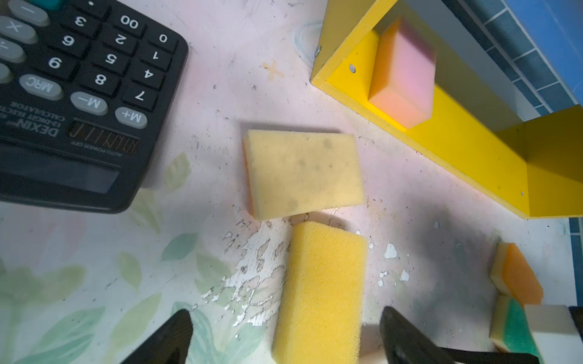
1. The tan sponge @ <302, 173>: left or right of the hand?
right
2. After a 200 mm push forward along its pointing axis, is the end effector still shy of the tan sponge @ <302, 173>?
no
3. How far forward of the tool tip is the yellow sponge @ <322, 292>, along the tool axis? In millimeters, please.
58
